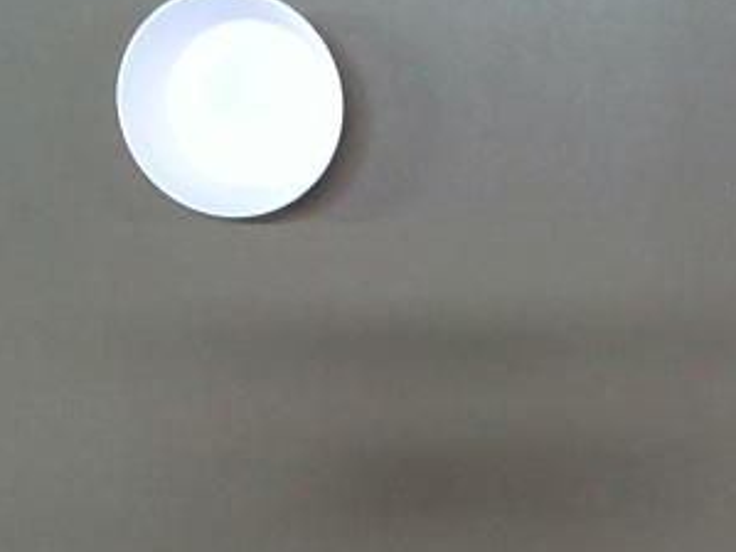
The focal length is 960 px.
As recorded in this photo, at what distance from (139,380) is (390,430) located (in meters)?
0.156

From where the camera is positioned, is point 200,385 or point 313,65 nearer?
point 313,65

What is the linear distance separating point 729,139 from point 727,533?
24.5cm

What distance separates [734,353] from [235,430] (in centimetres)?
30.9

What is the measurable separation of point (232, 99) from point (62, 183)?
0.114 m

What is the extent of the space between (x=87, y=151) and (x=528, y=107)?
0.257 m

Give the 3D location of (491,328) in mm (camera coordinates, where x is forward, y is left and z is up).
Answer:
(568, -74, -32)

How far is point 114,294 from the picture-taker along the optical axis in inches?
23.62

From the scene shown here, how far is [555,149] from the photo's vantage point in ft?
1.780

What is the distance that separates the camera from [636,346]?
0.556 m

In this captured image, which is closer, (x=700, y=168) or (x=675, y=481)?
(x=700, y=168)

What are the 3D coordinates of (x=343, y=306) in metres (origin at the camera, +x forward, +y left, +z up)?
(0.579, 0.013, -0.019)

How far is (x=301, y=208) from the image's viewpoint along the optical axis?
573mm

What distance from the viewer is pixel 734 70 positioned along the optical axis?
0.518 m

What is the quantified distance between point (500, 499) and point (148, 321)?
240mm

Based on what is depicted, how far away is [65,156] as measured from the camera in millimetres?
589

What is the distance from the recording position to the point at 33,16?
22.70 inches

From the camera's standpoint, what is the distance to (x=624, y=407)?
56.4 cm

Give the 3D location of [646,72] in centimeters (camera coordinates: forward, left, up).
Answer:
(52.7, -15.7, 11.5)

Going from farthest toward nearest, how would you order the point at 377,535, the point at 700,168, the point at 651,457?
the point at 377,535
the point at 651,457
the point at 700,168

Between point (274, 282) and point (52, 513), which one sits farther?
point (52, 513)

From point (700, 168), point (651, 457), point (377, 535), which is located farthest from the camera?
point (377, 535)

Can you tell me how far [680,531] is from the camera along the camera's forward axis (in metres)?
0.572
